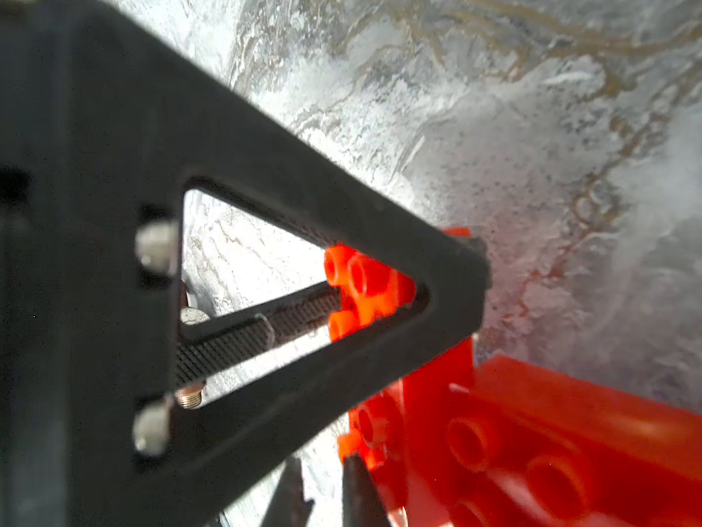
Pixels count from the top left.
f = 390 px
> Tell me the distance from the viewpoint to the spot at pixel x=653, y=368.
Approximately 8.9 centimeters.
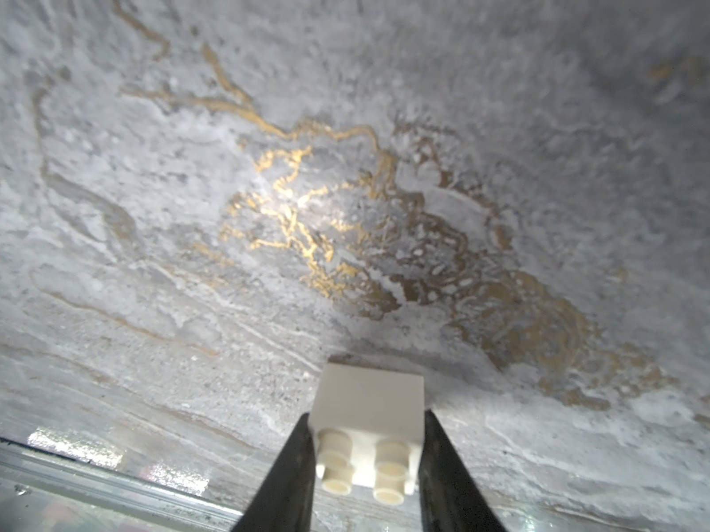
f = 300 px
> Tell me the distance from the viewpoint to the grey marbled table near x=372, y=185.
Approximately 6.5 centimeters.
